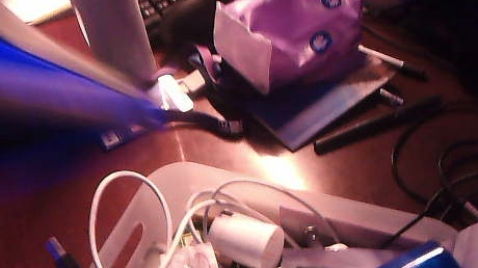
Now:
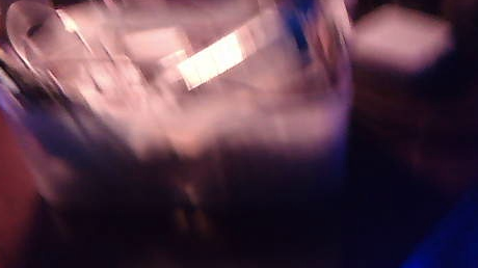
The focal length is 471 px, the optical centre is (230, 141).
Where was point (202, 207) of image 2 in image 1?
out of view
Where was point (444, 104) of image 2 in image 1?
out of view
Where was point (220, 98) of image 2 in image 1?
out of view
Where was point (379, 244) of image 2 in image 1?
out of view
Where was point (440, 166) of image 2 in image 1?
out of view
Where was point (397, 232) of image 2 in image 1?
out of view
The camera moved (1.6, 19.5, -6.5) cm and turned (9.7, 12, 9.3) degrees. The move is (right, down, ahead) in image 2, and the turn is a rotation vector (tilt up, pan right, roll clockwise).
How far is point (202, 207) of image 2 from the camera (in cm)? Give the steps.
Same point in image 1: out of view, so can't triangulate
Depth by eye ≈ 31.6 cm
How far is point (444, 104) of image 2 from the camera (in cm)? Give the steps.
Same point in image 1: out of view, so can't triangulate
Depth by eye ≈ 38.6 cm
